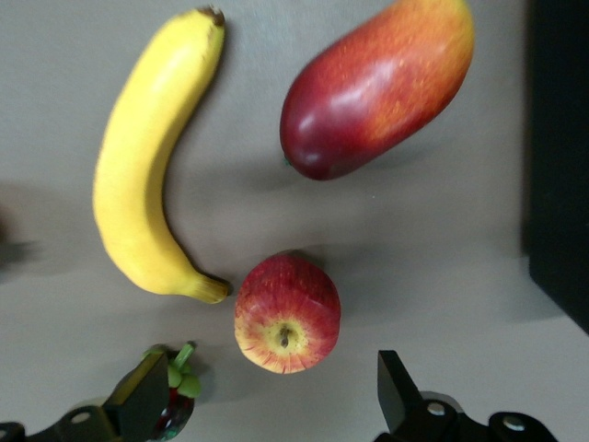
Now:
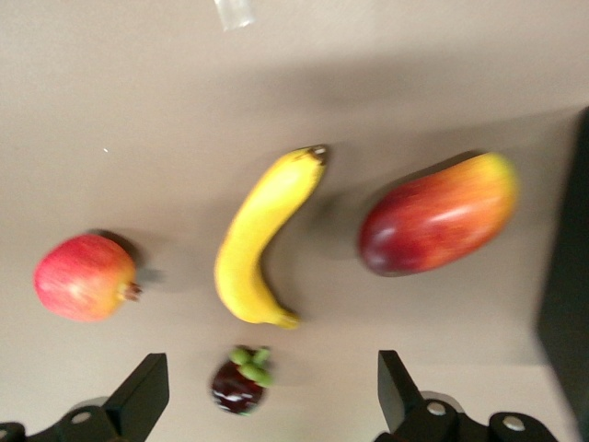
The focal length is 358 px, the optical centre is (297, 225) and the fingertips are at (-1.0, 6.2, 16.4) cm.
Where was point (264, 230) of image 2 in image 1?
[154, 129]
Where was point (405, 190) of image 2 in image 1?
[331, 48]
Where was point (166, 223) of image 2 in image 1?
[30, 167]
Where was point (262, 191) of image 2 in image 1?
[144, 69]
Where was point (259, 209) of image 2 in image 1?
[143, 96]
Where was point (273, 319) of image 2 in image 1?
[190, 289]
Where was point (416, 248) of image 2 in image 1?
[355, 123]
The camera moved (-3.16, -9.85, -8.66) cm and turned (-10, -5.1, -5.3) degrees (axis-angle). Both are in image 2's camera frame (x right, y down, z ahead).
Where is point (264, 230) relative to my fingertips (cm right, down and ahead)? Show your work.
In image 1: (154, 129)
Lens distortion: small
With the camera's turn undone = (154, 129) rotated by (10, 5.1, 5.3) degrees = (194, 50)
Parallax in y = 50 - 230 = -180 px
Pixels from centre = 50 - 225 = -175 px
Depth = (focal length * move down - pixels from centre * move ahead) / parallax = (358 * (-9.85) - (-175) * (-8.66)) / (-180) = (-3526.3 - 1515.5) / (-180) = -5041.8 / (-180) = 28.0 cm
Right of the camera = (x - centre x) * depth / focal length = (264 - 297) * 28.0 / 358 = -2.6 cm
Down from the camera = (y - centre y) * depth / focal length = (230 - 225) * 28.0 / 358 = 0.4 cm
From the fingertips = (right, down, depth) - fingertips = (-2.6, 0.4, 28.0) - (-1.0, 6.2, 16.4) = (-1.6, -5.8, 11.6) cm
Would the fingertips close on that exact spot? no
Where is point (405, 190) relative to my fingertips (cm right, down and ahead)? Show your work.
In image 1: (331, 48)
Lens distortion: small
With the camera's turn undone = (331, 48) rotated by (10, 5.1, 5.3) degrees = (391, -36)
Parallax in y = -36 - 190 = -226 px
Pixels from centre = -36 - 225 = -261 px
Depth = (focal length * move down - pixels from centre * move ahead) / parallax = (358 * (-9.85) - (-261) * (-8.66)) / (-226) = (-3526.3 - 2260.26) / (-226) = -5786.56 / (-226) = 25.6 cm
Right of the camera = (x - centre x) * depth / focal length = (405 - 297) * 25.6 / 358 = 7.7 cm
Down from the camera = (y - centre y) * depth / focal length = (190 - 225) * 25.6 / 358 = -2.5 cm
From the fingertips = (right, down, depth) - fingertips = (7.7, -2.5, 25.6) - (-1.0, 6.2, 16.4) = (8.7, -8.7, 9.2) cm
Would the fingertips close on that exact spot? no
